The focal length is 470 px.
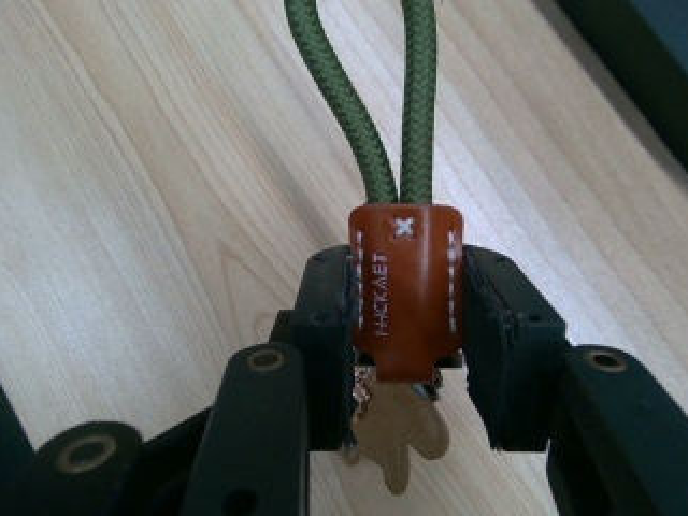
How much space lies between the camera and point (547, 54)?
0.182m

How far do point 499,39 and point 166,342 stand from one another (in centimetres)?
17.7

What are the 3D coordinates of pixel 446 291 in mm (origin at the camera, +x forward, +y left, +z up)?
(95, -21, -7)

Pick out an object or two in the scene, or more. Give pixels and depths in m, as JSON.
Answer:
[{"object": "keychain", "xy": [405, 291], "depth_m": 0.095}]

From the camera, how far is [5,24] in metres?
0.203

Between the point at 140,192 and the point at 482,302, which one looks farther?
the point at 140,192

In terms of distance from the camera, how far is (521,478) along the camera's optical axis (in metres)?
0.165

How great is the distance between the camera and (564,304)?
171 millimetres

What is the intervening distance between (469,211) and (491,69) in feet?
0.192

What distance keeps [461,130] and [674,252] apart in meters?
0.093

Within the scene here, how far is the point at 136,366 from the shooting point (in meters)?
0.182

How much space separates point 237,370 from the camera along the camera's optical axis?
0.069 metres

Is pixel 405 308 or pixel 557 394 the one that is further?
pixel 405 308

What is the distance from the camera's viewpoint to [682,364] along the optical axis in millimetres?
165

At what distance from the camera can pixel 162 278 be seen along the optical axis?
0.606 ft

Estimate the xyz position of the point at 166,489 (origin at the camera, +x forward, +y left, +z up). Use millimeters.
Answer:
(63, 23, -31)

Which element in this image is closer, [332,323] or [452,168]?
[332,323]
